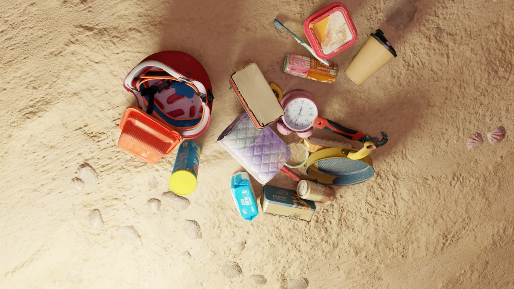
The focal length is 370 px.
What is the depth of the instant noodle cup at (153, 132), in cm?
99.9
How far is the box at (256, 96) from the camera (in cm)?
99.4
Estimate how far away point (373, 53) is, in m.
0.966
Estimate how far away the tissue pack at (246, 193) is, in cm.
113.6
